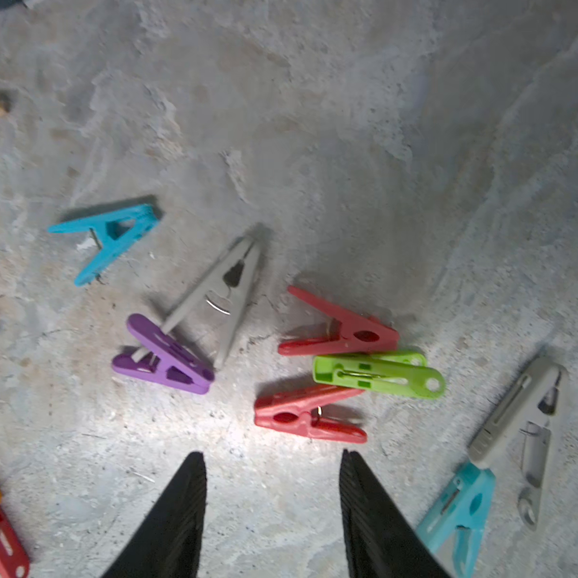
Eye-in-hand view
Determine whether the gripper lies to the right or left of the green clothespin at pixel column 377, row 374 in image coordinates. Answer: Left.
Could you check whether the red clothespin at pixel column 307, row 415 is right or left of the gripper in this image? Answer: Right.
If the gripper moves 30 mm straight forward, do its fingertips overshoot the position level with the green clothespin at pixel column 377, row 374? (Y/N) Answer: N.
